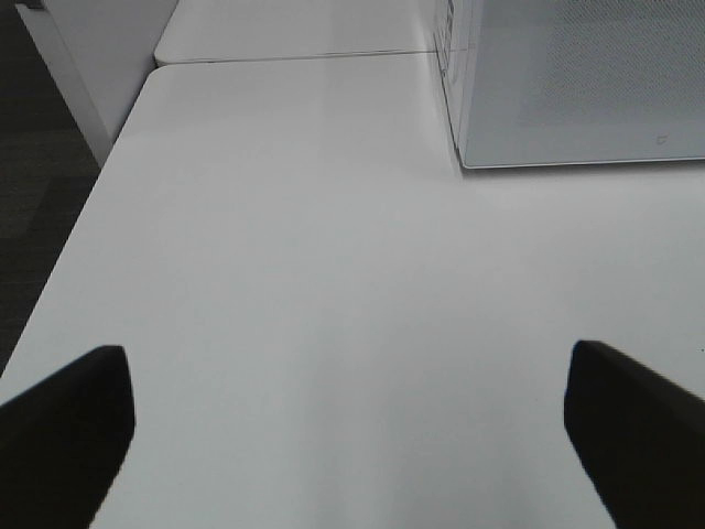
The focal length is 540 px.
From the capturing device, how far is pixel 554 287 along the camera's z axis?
425mm

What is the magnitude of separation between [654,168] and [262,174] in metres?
0.368

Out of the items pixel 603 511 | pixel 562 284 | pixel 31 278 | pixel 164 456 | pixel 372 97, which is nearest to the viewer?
pixel 603 511

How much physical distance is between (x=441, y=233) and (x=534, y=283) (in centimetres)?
8.8

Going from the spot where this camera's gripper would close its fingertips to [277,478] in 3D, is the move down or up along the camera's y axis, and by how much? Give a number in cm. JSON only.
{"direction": "down", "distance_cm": 11.7}

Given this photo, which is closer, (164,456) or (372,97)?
(164,456)

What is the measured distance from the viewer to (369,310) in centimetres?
42.3

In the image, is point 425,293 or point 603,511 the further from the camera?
point 425,293

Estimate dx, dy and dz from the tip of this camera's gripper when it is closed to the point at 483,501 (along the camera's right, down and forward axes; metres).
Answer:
(0.079, 0.124, 0.205)

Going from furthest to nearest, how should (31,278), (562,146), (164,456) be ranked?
(31,278)
(562,146)
(164,456)

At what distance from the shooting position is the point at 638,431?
9.6 cm

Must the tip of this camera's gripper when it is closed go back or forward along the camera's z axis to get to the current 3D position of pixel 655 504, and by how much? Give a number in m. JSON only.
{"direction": "back", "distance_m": 0.029}

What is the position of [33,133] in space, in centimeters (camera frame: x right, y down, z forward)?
(-108.6, -36.5, 188.2)

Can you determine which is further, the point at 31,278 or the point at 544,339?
the point at 31,278

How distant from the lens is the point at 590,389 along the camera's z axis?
111 mm

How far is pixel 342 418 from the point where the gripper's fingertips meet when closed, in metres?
0.261

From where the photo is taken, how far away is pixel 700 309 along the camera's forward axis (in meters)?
0.402

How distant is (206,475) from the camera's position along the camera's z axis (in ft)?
1.140

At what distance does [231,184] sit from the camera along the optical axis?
1.754 feet

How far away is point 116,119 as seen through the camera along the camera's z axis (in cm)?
61.2

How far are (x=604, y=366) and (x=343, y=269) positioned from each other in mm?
350

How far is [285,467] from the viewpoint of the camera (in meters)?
0.347

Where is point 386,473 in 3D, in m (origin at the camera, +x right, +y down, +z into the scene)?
(0.022, 0.145, 0.341)

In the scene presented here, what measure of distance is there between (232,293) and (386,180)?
183mm

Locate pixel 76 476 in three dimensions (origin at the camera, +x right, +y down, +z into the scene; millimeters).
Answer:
(-49, 42, 98)

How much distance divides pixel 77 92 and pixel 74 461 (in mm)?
547

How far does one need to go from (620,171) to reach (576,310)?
0.167 m
